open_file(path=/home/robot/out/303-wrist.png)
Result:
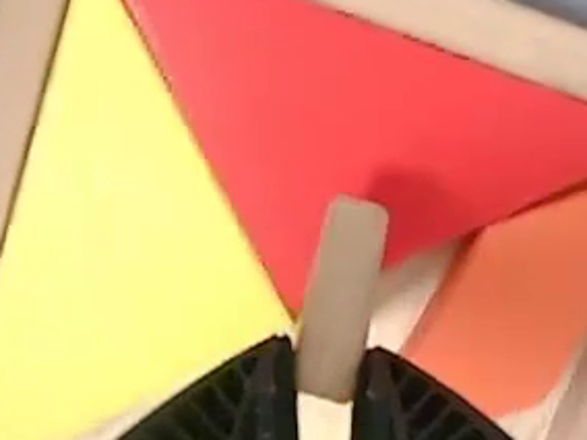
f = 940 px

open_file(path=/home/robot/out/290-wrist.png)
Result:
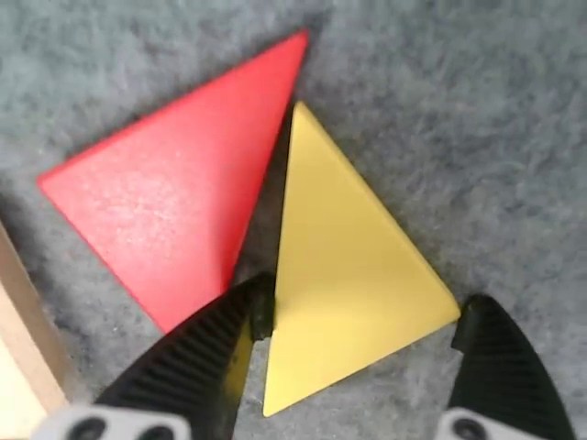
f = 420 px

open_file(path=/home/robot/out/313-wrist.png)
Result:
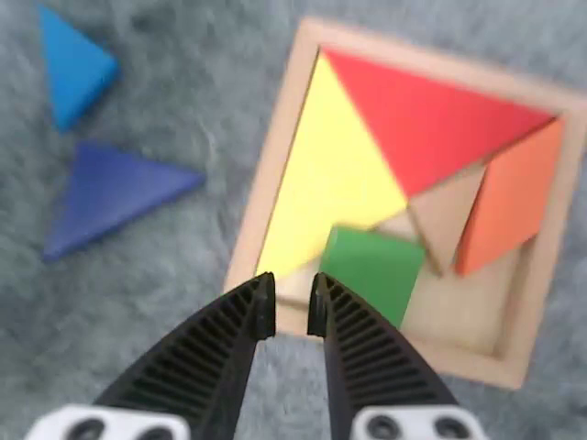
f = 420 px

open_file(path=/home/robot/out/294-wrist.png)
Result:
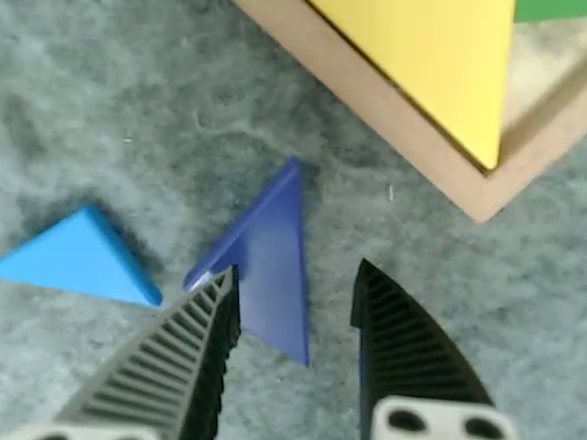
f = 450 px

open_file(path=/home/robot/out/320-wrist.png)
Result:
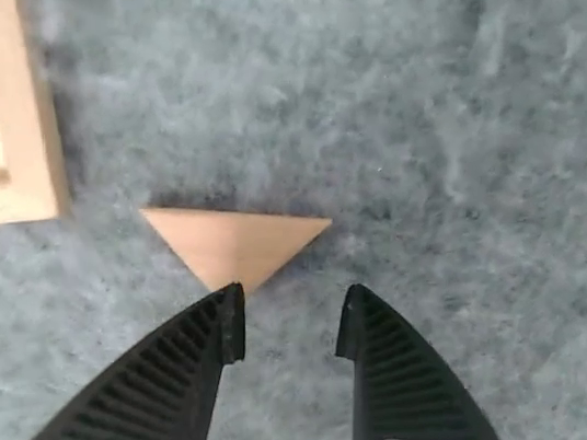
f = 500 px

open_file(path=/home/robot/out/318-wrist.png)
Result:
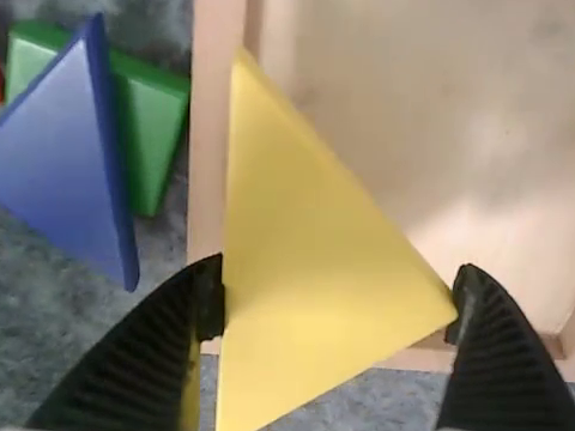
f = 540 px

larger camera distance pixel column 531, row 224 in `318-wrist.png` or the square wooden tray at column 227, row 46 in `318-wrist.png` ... pixel column 531, row 224 in `318-wrist.png`
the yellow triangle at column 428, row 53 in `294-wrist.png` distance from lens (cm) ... 10.2
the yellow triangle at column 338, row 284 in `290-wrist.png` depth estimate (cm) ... 10.8
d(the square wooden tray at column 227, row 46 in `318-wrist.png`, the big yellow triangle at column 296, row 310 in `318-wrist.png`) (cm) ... 6.0
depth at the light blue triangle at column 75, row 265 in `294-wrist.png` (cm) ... 12.4
